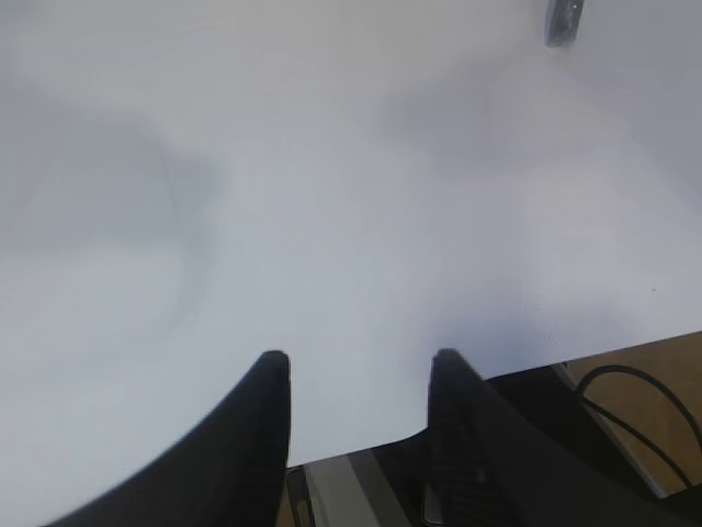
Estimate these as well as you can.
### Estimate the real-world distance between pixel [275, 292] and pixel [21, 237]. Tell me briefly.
Estimated: 118 millimetres.

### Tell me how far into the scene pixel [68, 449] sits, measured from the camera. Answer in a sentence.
The depth is 260 millimetres.

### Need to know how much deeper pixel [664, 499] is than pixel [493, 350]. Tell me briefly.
Approximately 195 millimetres.

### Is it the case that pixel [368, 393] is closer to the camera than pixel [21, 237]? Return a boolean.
false

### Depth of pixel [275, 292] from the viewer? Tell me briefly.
About 273 millimetres from the camera.

